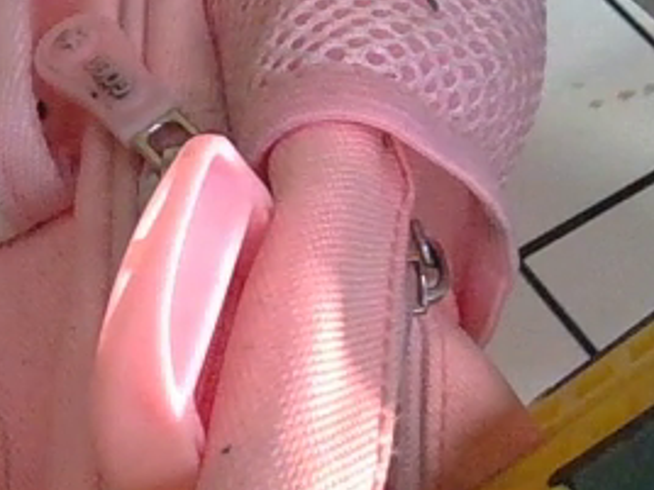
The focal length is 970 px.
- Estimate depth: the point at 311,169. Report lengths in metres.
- The point at 311,169 has a depth from the camera of 0.108 metres.
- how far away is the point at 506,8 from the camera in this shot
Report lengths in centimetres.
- Along the camera's viewing axis, the point at 506,8 is 13.7 centimetres out.
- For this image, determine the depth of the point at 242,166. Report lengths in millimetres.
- Measured from the camera, the point at 242,166 is 101 millimetres away.
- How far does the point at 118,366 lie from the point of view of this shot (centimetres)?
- The range from the camera to the point at 118,366 is 8.6 centimetres.
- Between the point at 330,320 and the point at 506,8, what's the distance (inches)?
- The estimated distance from the point at 506,8 to the point at 330,320 is 2.4 inches.
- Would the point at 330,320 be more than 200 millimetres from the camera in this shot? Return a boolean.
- false
